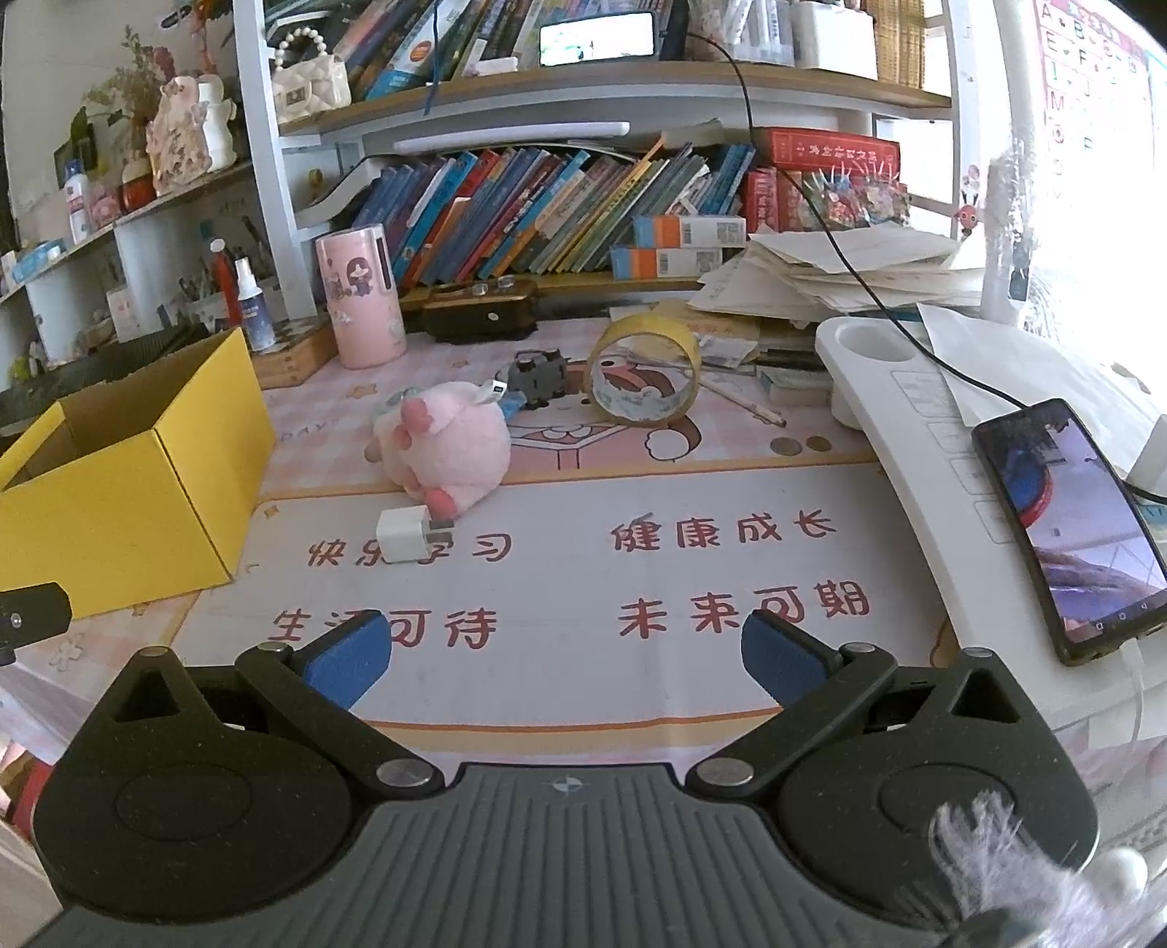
**Ranking the tape roll and the desk mat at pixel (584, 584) by distance from the camera, which comes out farther? Answer in a sentence.**
Of the tape roll and the desk mat, the one farther from the camera is the tape roll.

**I'd like to know the distance between the white charger plug at pixel (402, 537) and the tape roll at pixel (644, 373). Answer in a sentence.**
The actual distance between the white charger plug and the tape roll is close to 30.2 cm.

**Let me know whether the pink plush toy exceeds 6 cm in width. (Y/N)**
Y.

